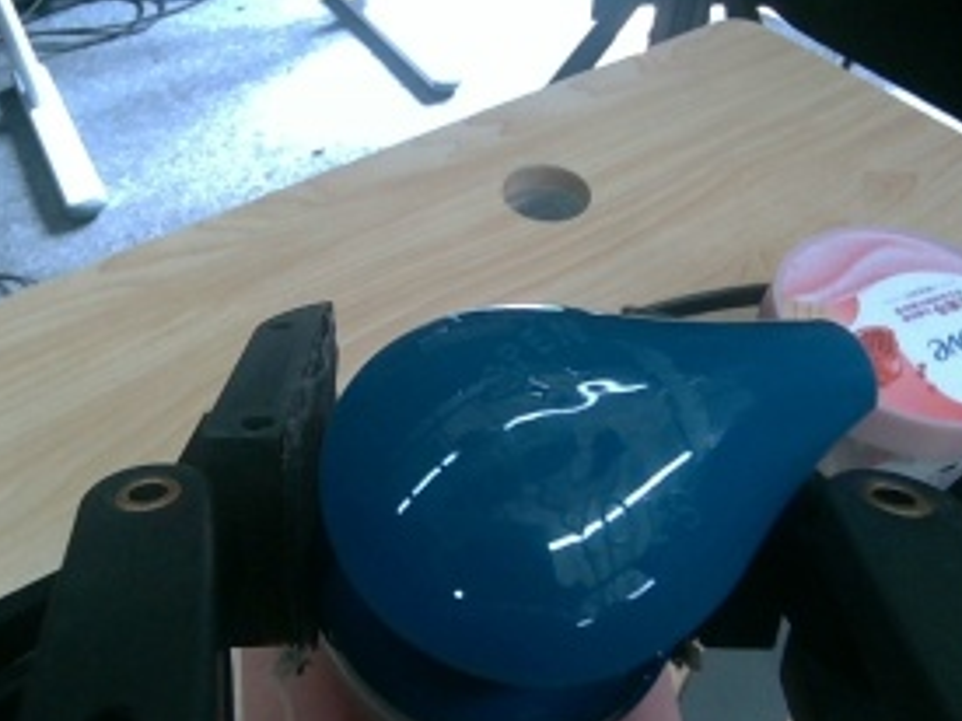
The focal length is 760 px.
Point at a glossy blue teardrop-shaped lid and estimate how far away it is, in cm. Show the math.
Pixel: (571, 453)
Edges: (323, 497), (788, 497)
Size in the image = 788 − 323 = 465 px
Real size ≈ 4.7 cm
Distance from the camera = focal length × real size ÷ size in the image = 760 × 4.7 ÷ 465 = 7.7 cm
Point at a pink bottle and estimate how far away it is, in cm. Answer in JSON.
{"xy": [953, 334], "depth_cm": 26.7}
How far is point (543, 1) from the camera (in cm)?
180.2
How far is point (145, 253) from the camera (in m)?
0.41
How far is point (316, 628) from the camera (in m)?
0.09
